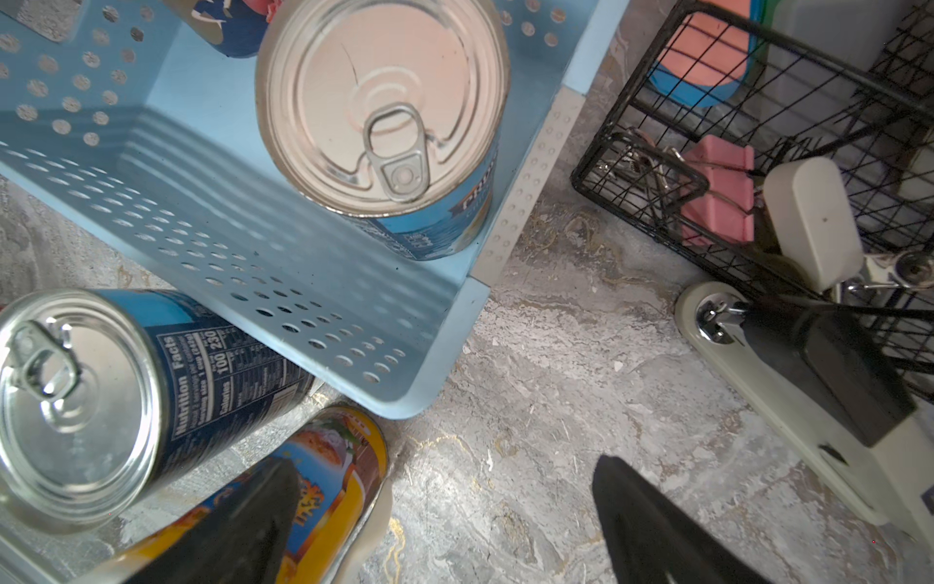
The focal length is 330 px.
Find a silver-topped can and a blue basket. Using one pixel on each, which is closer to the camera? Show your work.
Silver-topped can: pixel (384, 80), depth ≈ 11.2 cm
Blue basket: pixel (176, 187), depth ≈ 23.9 cm
Depths: 11.2 < 23.9
Closer to the camera: silver-topped can
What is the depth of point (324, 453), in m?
0.169
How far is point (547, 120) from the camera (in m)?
0.130
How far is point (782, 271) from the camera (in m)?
0.168
